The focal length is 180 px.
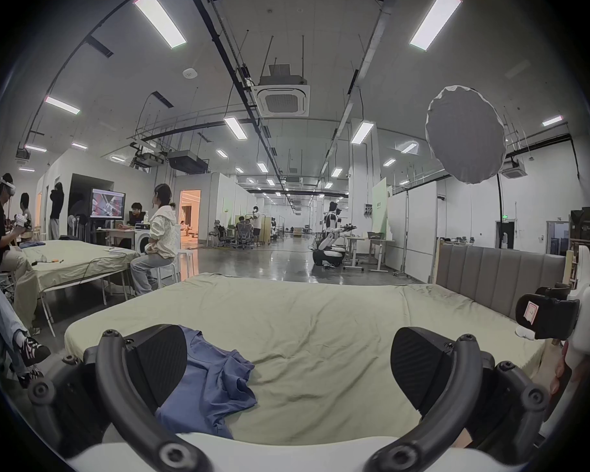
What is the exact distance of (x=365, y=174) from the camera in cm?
626.7

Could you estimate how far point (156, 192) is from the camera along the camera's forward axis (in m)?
1.445

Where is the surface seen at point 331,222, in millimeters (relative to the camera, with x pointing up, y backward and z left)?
(329, -4329, -865)

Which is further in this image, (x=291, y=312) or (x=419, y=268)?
(x=419, y=268)

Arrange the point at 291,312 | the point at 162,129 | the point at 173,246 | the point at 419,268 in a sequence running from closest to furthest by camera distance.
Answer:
the point at 291,312 < the point at 173,246 < the point at 419,268 < the point at 162,129

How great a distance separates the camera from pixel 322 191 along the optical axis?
8.306 meters

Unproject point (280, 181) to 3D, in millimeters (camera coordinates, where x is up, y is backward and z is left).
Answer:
(2599, -8442, 666)

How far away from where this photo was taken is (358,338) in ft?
1.894

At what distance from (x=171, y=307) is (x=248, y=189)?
8.509 m

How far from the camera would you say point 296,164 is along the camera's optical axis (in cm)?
899.1

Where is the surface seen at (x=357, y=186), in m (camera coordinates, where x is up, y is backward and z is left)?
(1.809, -6.341, -2.310)

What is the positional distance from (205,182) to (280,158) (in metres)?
4.025

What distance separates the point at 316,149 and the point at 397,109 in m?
4.437

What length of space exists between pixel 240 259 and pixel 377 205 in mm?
3930

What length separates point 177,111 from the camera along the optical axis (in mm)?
4977

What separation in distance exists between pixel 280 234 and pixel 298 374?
7874 mm

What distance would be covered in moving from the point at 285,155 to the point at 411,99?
21.309 ft

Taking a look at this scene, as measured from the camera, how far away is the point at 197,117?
543.2 cm

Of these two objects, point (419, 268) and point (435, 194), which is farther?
point (419, 268)

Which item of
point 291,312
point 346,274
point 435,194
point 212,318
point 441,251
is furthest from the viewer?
point 346,274

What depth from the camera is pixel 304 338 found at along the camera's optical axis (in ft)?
1.903

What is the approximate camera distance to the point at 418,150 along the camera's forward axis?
22.856 feet
